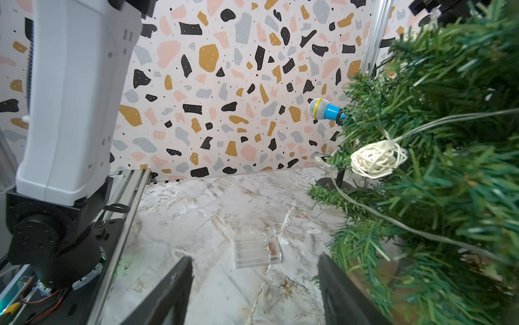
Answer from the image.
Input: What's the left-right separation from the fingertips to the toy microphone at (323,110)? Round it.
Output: Looks like 17 centimetres right.
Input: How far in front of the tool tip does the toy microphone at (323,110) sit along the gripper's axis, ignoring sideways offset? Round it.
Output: About 40 centimetres along the axis.
